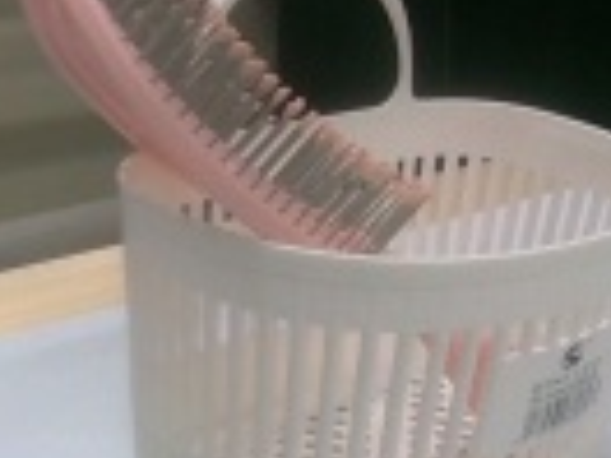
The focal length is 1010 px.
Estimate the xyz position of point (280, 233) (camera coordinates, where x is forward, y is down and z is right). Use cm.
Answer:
(23.2, 0.1, -0.7)

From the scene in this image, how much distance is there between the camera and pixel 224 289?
0.237 m

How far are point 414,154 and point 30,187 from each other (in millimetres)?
1394

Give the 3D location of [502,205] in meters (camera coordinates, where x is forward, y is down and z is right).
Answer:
(0.364, -0.007, 0.066)

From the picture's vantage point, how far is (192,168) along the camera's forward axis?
219 millimetres

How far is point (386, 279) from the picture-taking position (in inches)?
8.90

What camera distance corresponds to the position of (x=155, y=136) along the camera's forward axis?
215 millimetres

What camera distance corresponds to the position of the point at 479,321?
23.6cm

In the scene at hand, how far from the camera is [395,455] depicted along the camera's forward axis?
247mm

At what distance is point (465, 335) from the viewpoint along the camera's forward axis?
23.6 cm

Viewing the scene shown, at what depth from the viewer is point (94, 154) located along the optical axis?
172.9cm

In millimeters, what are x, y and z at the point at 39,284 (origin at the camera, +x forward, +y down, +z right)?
(480, 27, -131)

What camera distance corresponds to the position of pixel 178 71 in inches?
8.44

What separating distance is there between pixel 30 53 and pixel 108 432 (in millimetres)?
1352

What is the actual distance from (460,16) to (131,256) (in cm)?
143.6
